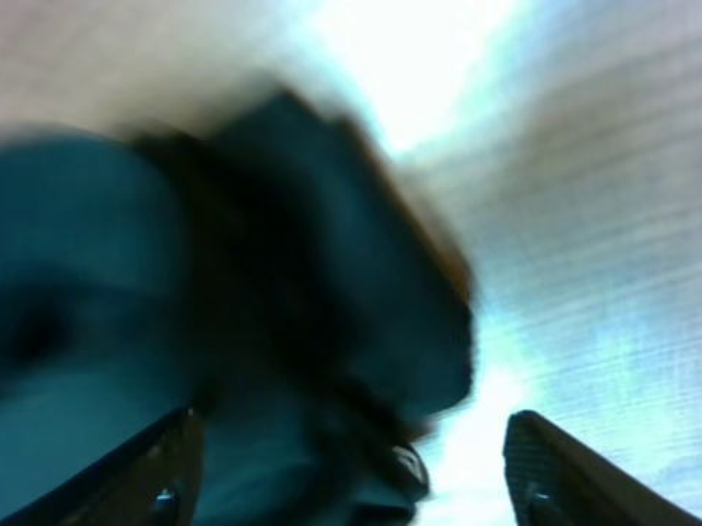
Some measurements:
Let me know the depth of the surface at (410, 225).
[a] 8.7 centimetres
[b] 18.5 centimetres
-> b
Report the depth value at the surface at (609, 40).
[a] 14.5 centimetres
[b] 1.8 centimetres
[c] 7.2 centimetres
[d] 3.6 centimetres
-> a
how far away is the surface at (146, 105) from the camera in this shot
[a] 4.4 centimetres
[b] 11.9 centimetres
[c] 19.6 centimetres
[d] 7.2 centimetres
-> c
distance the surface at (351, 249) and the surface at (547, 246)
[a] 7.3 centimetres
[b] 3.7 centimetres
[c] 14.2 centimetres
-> a
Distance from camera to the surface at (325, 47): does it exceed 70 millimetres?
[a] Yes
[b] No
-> a
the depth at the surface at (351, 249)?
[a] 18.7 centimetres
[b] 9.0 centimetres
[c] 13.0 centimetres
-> a
